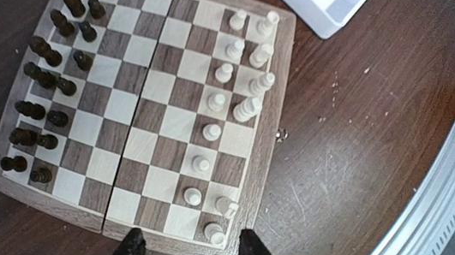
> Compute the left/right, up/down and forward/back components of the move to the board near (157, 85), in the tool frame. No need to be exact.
35mm to the left, then 25mm down, then 201mm forward
